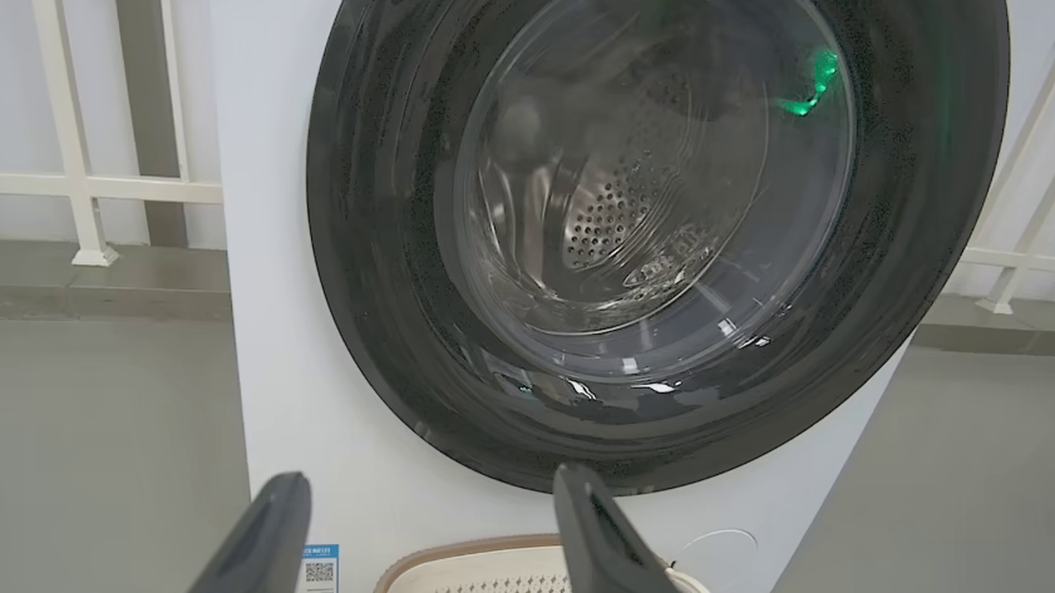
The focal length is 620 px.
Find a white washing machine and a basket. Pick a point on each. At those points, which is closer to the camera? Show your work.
White washing machine: pixel (610, 158), depth ≈ 45.6 cm
Basket: pixel (471, 584), depth ≈ 57.8 cm
Compare the depths: 45.6 < 57.8
Closer to the camera: white washing machine
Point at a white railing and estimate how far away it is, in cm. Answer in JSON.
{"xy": [75, 183], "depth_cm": 106.8}
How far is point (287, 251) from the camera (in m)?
0.407
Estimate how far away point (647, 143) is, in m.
0.454
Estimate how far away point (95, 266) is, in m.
1.122
